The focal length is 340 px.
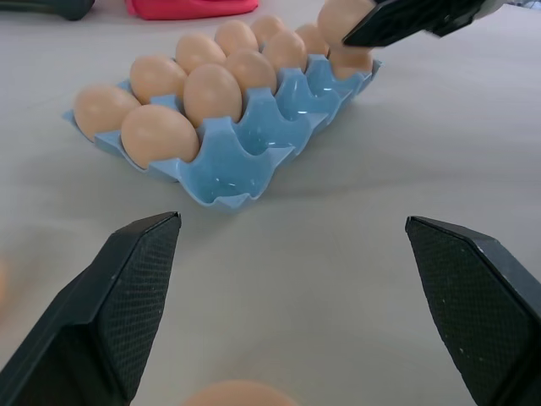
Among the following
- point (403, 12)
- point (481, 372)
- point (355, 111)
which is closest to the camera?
point (481, 372)

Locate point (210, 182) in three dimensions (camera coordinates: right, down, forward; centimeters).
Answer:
(-3.5, -1.3, 19.7)

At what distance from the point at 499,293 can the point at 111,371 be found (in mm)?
74

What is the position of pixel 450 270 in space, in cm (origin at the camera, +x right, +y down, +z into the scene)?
(4.3, 1.6, 7.8)

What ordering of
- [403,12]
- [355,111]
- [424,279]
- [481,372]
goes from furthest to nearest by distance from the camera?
1. [355,111]
2. [403,12]
3. [424,279]
4. [481,372]

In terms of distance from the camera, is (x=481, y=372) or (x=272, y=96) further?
(x=272, y=96)

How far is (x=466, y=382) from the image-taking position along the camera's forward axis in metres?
0.07

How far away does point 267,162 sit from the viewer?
0.19 meters

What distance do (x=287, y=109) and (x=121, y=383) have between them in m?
0.22

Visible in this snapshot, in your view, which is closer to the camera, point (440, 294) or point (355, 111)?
point (440, 294)

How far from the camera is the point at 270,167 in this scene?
0.621 feet

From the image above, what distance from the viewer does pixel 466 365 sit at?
7.1 cm

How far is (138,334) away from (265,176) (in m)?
0.13

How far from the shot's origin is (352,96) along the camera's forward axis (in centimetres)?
26.9

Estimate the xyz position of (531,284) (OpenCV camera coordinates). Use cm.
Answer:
(4.9, 1.5, 6.2)

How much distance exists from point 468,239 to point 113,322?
0.07m

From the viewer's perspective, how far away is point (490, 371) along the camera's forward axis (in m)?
0.06

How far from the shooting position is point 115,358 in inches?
2.40

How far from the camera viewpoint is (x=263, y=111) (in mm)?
225

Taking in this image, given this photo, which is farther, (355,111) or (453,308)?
(355,111)

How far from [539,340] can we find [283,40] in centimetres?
26.4

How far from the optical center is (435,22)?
0.21 m

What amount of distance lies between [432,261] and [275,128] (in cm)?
16.1
